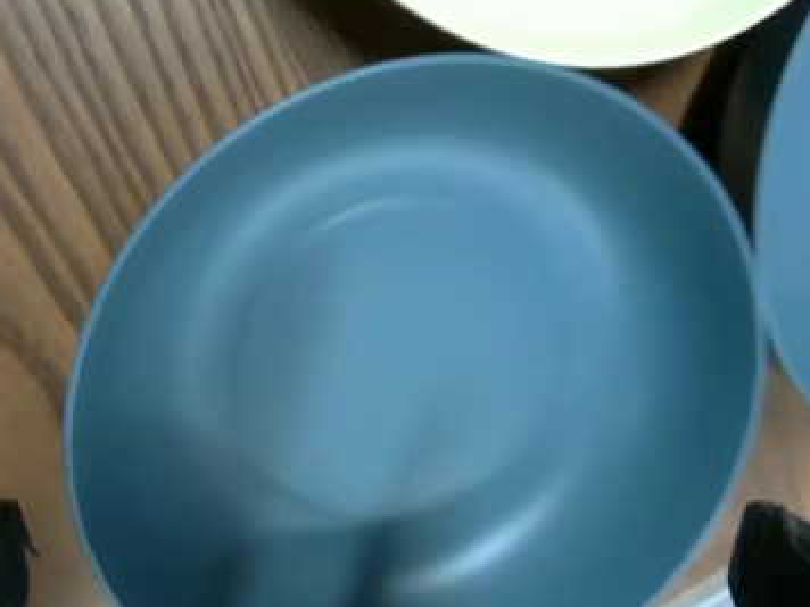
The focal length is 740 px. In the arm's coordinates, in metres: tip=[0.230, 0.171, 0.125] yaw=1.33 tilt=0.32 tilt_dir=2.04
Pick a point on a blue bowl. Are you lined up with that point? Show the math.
Blue bowl: pixel (415, 389)
Going straight down, the gripper lands at: (269, 277)
Gap right in the image: about 0.047 m
Gap up in the image: about -0.042 m
Image right, in the arm's axes = (cos(yaw), sin(yaw)) = (cos(1.33), sin(1.33)) = (0.238, 0.971)
Image up, in the arm's axes = (-sin(yaw), cos(yaw)) = (-0.971, 0.238)
Move = gap right * image right + gap up * image up = 0.047 * (0.238, 0.971) + (-0.042) * (-0.971, 0.238) = (0.052, 0.036) m
Target = tip + move = (0.230, 0.171) + (0.052, 0.036) = (0.282, 0.207) m
Length of the move = sqrt(0.052^2 + 0.036^2) = 0.063 m
Lined up (within 0.02 m)? 0.063 >= 0.02, so no
